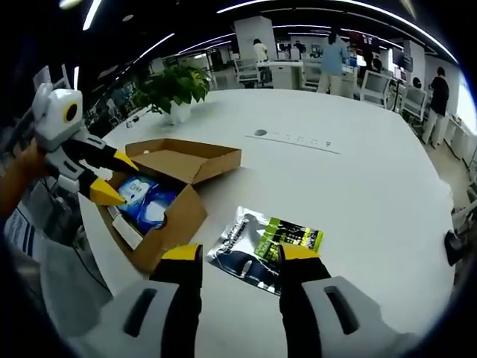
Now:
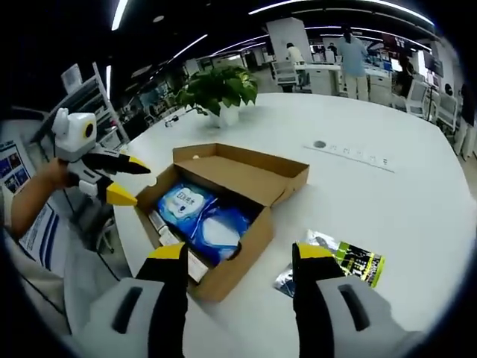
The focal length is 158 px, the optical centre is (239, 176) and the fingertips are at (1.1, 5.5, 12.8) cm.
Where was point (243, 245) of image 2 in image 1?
[168, 217]
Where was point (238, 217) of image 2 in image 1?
[172, 198]
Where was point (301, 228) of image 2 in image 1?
[232, 206]
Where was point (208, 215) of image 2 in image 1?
[151, 199]
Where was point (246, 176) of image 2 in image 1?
[181, 163]
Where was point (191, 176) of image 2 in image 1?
[141, 168]
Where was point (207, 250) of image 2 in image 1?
[146, 226]
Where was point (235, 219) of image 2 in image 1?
[169, 199]
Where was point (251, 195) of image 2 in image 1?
[180, 176]
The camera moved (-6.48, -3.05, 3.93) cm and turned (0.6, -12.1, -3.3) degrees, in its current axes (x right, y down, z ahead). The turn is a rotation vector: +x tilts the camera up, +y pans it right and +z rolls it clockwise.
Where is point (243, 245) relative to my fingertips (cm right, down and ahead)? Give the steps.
Match in image 1: (168, 217)
Lens distortion: too large to triangulate
Estimated depth ≈ 18.5 cm
Right of the camera ≈ 0.5 cm
Down from the camera ≈ 8.7 cm
Offset = (right, down, depth) − fingertips = (0.5, 8.7, 18.5) − (1.1, 5.5, 12.8) = (-0.6, 3.2, 5.7) cm
Would the fingertips close on that exact spot? no
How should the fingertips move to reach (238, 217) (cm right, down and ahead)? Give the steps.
Match in image 1: (172, 198)
Lens distortion: too large to triangulate
Estimated depth ≈ 25.9 cm
Right of the camera ≈ -0.2 cm
Down from the camera ≈ 6.9 cm
Offset = (right, down, depth) − fingertips = (-0.2, 6.9, 25.9) − (1.1, 5.5, 12.8) = (-1.3, 1.4, 13.1) cm
Would the fingertips close on that exact spot? no
